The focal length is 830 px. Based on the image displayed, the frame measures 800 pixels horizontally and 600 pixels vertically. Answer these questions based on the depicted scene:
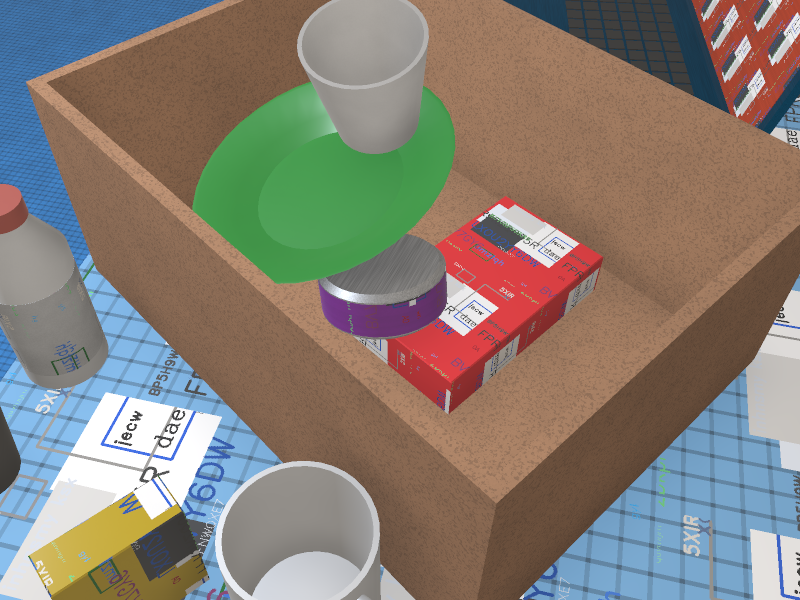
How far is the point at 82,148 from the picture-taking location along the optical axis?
506 millimetres

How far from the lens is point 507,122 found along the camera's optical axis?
0.65 meters

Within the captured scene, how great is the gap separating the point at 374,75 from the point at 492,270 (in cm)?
16.2

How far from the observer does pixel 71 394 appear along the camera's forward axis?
57.1 centimetres

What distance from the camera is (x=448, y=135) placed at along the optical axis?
1.823ft

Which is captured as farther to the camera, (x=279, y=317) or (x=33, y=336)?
(x=33, y=336)

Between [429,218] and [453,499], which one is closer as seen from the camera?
[453,499]

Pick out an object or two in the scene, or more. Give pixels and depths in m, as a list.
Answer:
- cup (366, 58): 0.574 m
- box (125, 552): 0.410 m

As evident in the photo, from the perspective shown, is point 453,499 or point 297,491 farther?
point 297,491

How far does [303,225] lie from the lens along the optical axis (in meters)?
0.57

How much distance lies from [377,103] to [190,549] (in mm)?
283

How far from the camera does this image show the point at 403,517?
421 mm

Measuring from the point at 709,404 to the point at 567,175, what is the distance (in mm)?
196

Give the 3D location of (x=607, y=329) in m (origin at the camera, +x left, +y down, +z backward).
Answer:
(-0.153, 0.022, -0.611)

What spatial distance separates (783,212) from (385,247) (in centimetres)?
24.4

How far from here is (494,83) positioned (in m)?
0.64

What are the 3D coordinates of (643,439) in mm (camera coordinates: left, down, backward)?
(-139, 80, -474)

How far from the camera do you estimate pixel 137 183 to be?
0.46 metres
